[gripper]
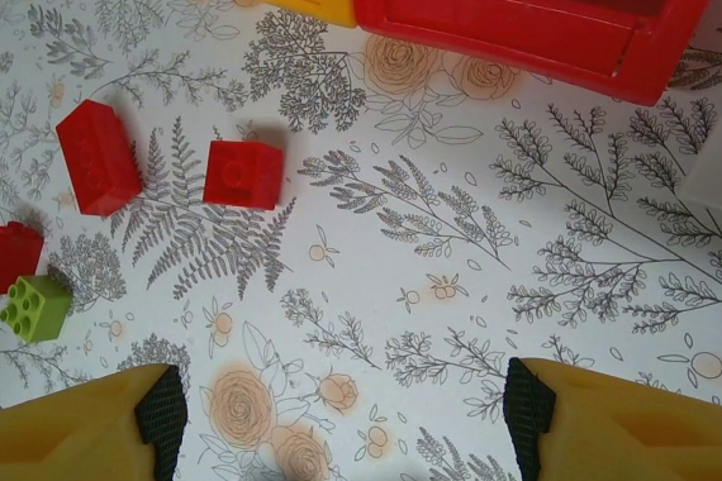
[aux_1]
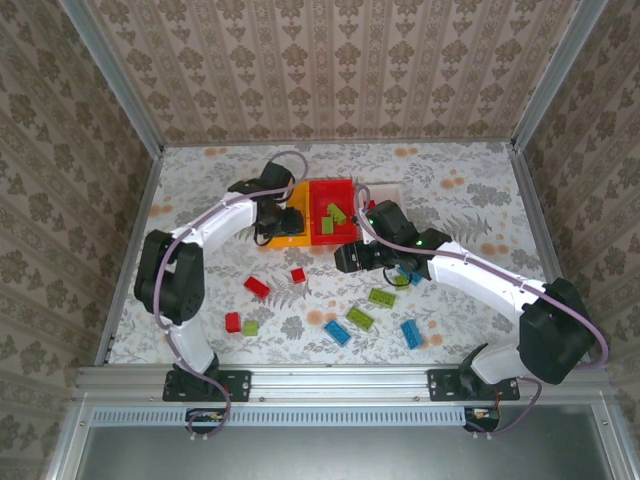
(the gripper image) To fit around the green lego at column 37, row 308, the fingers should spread 36 mm.
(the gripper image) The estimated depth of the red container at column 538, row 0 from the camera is 166 mm.
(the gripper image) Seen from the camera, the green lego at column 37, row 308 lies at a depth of 302 mm.
